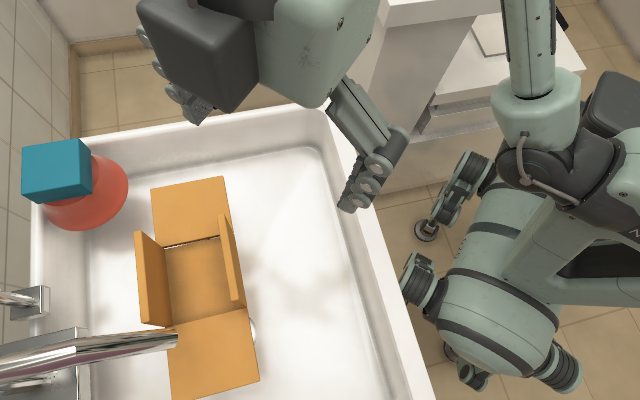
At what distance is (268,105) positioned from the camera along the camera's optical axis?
1.64m

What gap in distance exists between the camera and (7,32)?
1170mm

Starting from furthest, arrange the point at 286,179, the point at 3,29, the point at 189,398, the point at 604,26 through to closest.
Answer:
the point at 604,26 → the point at 3,29 → the point at 286,179 → the point at 189,398

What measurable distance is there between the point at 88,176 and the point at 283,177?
32.5cm

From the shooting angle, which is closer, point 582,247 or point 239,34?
point 239,34

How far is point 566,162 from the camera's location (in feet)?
1.55

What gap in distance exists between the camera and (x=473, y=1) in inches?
26.28

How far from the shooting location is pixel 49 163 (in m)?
0.48

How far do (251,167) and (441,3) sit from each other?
0.45 m

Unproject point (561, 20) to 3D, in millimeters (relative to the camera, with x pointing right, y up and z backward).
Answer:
(1030, 766, -1595)

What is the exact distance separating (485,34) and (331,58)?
110.6 cm

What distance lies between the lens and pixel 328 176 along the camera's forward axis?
0.72m

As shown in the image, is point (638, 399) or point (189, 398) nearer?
point (189, 398)

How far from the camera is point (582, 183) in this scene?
47.7 centimetres

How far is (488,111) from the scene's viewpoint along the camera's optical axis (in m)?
1.13

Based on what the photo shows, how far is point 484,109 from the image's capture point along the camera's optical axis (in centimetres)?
111.2

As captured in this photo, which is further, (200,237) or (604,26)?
(604,26)

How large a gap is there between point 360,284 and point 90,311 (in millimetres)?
445

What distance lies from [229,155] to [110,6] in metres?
1.24

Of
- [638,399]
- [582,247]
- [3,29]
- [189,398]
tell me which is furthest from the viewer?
[638,399]

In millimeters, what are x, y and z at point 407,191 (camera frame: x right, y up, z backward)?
(365, 35, -1558)

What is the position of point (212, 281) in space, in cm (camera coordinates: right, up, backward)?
(-15.3, -11.6, -53.1)

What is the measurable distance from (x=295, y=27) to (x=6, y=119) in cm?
132.1
